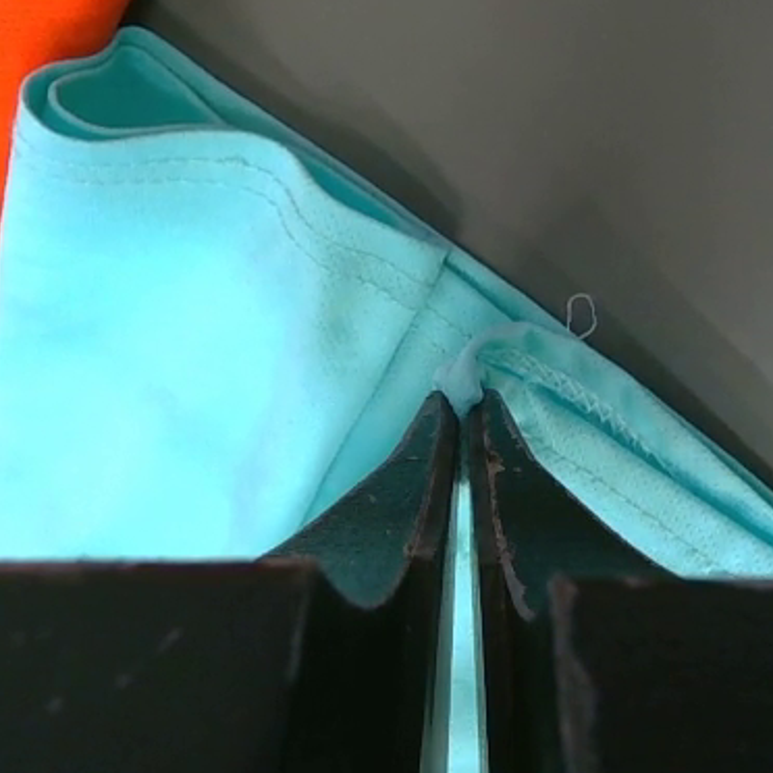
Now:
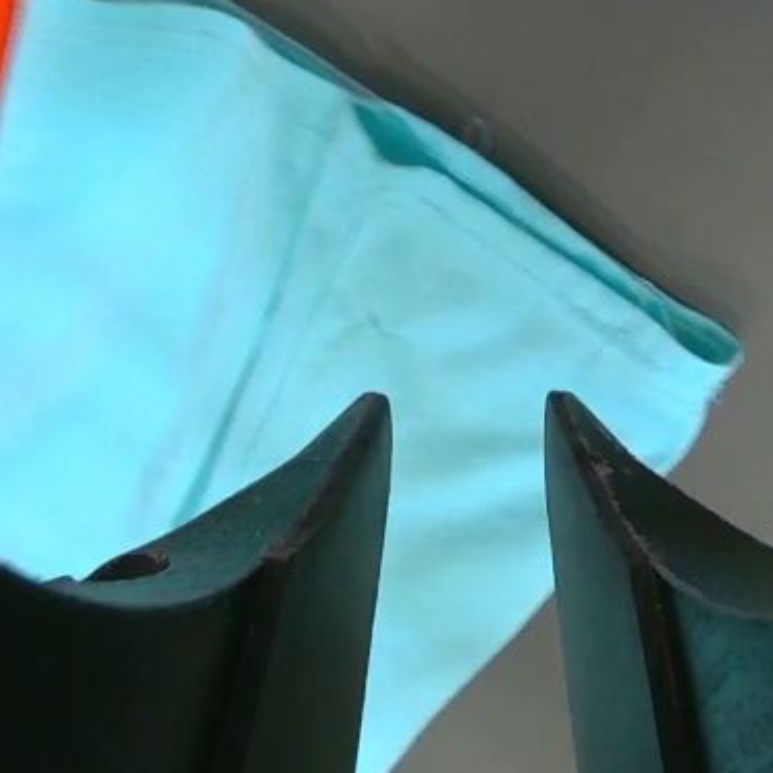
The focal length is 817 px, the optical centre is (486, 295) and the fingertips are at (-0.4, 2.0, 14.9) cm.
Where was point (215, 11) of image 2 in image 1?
[248, 134]
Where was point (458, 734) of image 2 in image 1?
out of view
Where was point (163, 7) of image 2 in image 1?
[180, 136]
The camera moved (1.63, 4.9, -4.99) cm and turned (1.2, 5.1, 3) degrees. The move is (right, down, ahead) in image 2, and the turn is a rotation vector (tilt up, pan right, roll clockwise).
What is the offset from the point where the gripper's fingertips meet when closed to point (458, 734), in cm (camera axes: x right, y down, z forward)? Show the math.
In image 1: out of view, so can't triangulate
Depth by eye ~ 30.4 cm
Right of the camera ~ -1.0 cm
Down from the camera ~ 16.5 cm
Offset = (right, down, depth) - fingertips = (-1.0, 16.5, 30.4) - (-0.4, 2.0, 14.9) = (-0.6, 14.5, 15.5) cm
If I closed now, would that point be between the fingertips? no
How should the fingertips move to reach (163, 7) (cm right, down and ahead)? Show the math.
In image 1: (180, 136)
Lens distortion: small
Corrected for the turn = (180, 136) rotated by (-1.2, -5.1, -3) degrees = (87, 167)
Disparity in y = 167 - 7 = 160 px
Pixels from centre = 167 - 295 = -128 px
Depth = (focal length * move down - pixels from centre * move ahead) / disparity = (817 * 4.9 - (-128) * (-4.99)) / 160 = (4003.3 - 638.72) / 160 = 3364.58 / 160 = 21.0 cm
Right of the camera = (x - centre x) * depth / focal length = (163 - 486) * 21.0 / 817 = -8.3 cm
Down from the camera = (y - centre y) * depth / focal length = (7 - 295) * 21.0 / 817 = -7.4 cm
Offset = (right, down, depth) - fingertips = (-8.3, -7.4, 21.0) - (-0.4, 2.0, 14.9) = (-7.9, -9.4, 6.1) cm
If I closed now, would that point be between the fingertips? no
